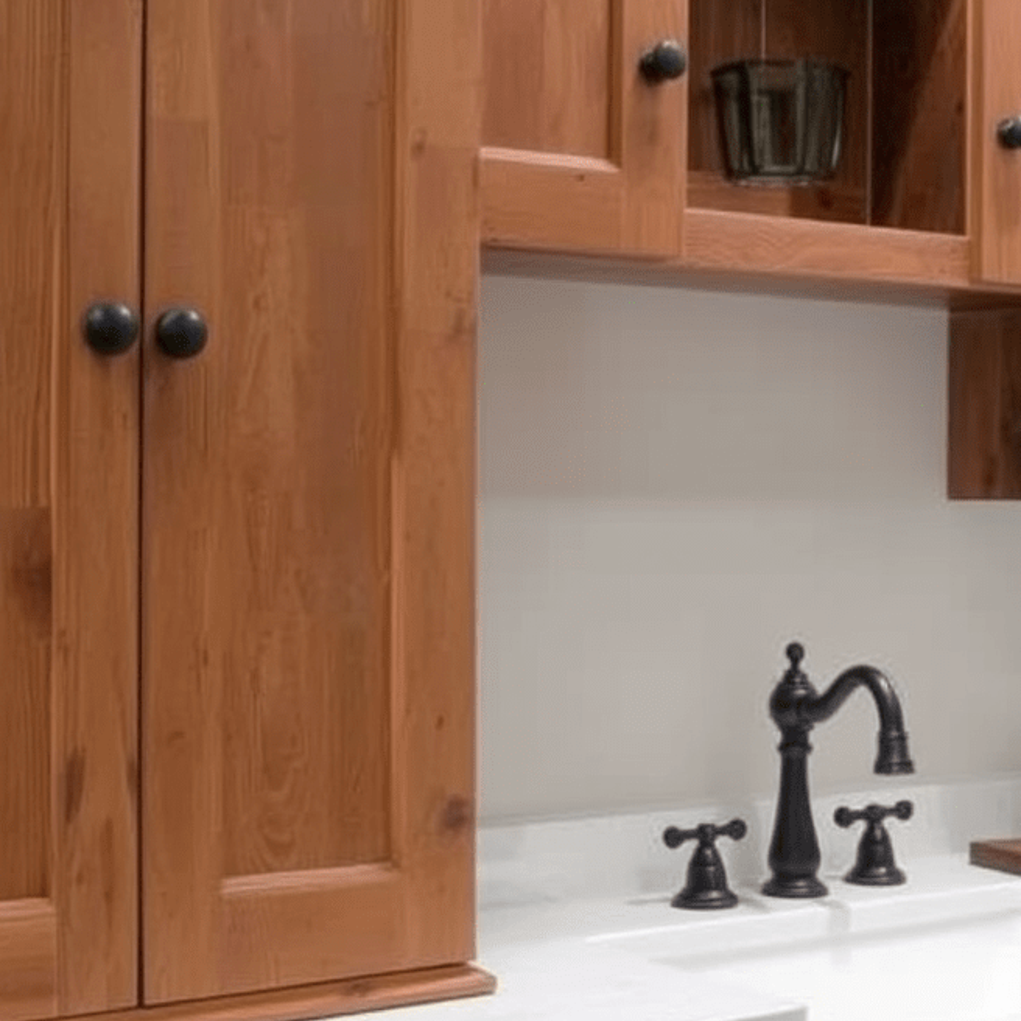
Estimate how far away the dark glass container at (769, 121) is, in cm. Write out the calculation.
Opposite edges: (715, 115), (844, 115)
Physical span: about 12.3 cm
Span in the image = 844 - 715 = 129 px
Focal length: about 2120 px
Depth = focal length * physical span / span in the image = 2120 * 12.3 / 129 = 202.1 cm
